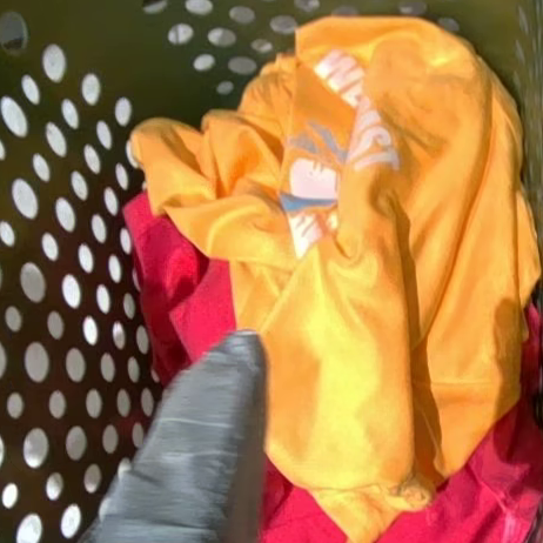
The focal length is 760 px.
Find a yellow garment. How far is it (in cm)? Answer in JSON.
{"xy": [376, 250], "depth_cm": 35.3}
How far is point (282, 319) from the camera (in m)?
0.36
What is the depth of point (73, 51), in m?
0.37
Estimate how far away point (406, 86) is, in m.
0.41
